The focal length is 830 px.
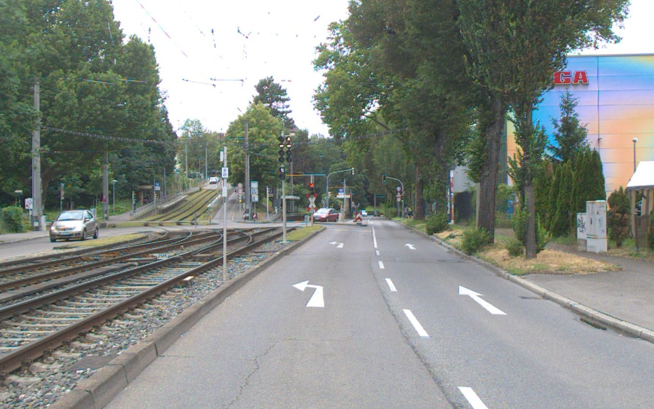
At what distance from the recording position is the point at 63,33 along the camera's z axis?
2977 inches

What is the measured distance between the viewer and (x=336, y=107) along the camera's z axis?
6846 centimetres

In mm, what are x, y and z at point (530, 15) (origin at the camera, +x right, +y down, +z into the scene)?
(4926, -4371, 20145)

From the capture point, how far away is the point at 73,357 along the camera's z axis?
873 centimetres

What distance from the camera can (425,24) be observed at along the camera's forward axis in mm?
28321

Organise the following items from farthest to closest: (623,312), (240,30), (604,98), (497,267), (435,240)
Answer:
(604,98) → (435,240) → (240,30) → (497,267) → (623,312)

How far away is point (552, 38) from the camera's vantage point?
2059 centimetres

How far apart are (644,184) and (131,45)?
5618 centimetres

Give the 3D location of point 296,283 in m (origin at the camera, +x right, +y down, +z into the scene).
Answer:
(-0.66, 1.63, 18.02)

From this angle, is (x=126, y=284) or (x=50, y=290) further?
(x=126, y=284)

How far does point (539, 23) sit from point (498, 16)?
1659 millimetres

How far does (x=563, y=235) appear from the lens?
34.9m

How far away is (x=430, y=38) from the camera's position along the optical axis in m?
29.0

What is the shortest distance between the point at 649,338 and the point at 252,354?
548 centimetres

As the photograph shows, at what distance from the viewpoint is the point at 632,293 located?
15.3 m

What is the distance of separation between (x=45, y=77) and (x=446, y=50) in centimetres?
5170

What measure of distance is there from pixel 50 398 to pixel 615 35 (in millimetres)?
26886

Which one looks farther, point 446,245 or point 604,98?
point 604,98

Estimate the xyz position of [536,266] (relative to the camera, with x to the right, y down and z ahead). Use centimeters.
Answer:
(515, 145, 2045)

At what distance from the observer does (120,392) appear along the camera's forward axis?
6.70 m

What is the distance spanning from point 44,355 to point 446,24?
22402 millimetres

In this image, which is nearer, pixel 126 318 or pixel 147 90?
pixel 126 318

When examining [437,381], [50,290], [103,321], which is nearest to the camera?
[437,381]
